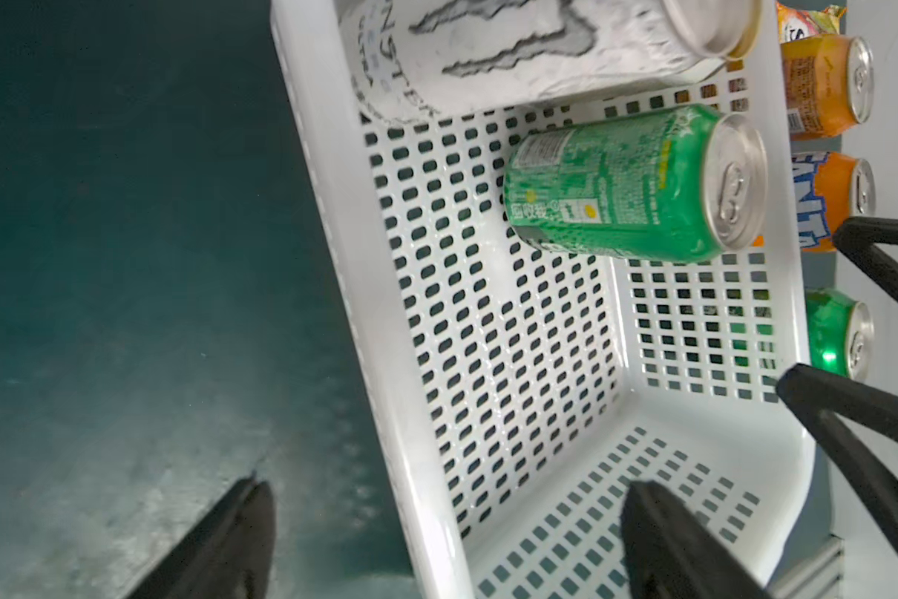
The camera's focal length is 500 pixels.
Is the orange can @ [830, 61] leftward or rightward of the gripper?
right

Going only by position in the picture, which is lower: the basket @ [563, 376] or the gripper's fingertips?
the gripper's fingertips

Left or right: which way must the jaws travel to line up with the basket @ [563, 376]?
right

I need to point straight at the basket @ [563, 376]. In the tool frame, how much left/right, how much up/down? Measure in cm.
right by 7.1 cm; down by 13.2 cm

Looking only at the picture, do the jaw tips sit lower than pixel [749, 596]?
no

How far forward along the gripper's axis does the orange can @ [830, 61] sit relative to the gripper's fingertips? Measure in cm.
roughly 25.7 cm

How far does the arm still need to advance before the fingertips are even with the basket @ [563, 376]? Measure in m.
roughly 0.177 m

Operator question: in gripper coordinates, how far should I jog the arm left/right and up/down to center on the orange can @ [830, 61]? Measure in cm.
right by 23.7 cm; up by 3.4 cm

